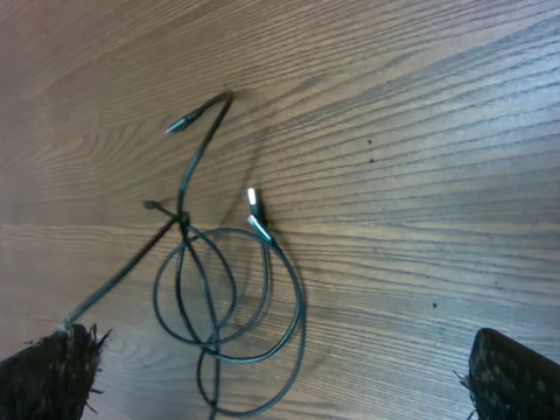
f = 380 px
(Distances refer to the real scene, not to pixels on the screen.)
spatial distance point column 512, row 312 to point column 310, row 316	0.159 m
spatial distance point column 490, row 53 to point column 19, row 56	0.659 m
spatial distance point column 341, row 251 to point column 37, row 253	0.579 m
